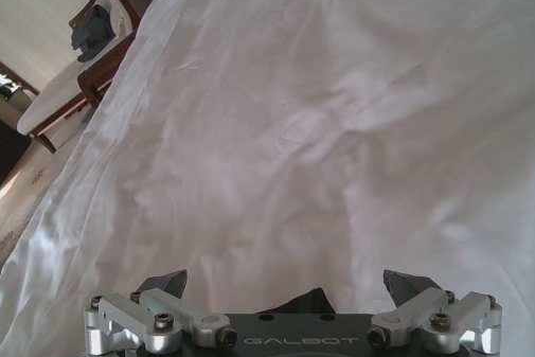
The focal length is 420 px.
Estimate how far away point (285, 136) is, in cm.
43.7
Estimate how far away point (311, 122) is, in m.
0.424
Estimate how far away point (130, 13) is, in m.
2.782
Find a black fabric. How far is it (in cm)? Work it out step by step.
Pixel: (91, 34)
Edges: (77, 48), (109, 15)
Size in pixels = √((109 - 77)² + (48 - 15)²) = 46 px
Physical size ≈ 36.7 cm
Depth = focal length · physical size / size in pixels = 420 · 36.7 / 46 = 335.1 cm
